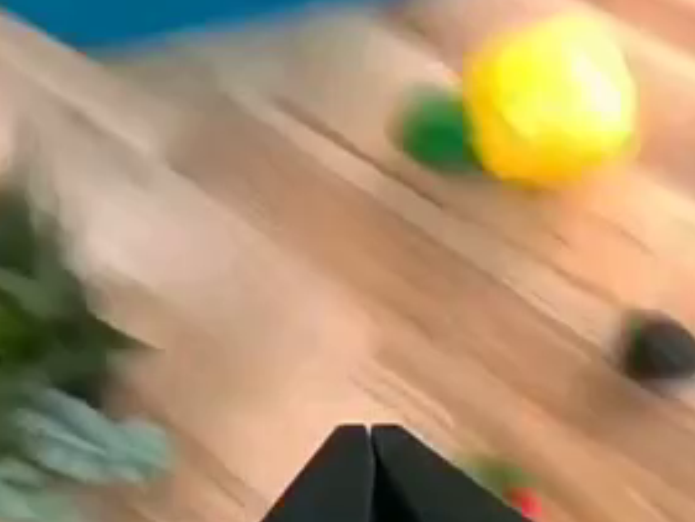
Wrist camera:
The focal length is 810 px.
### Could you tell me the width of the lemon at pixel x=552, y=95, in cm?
5.1 centimetres

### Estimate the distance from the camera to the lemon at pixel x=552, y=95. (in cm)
24.4 centimetres

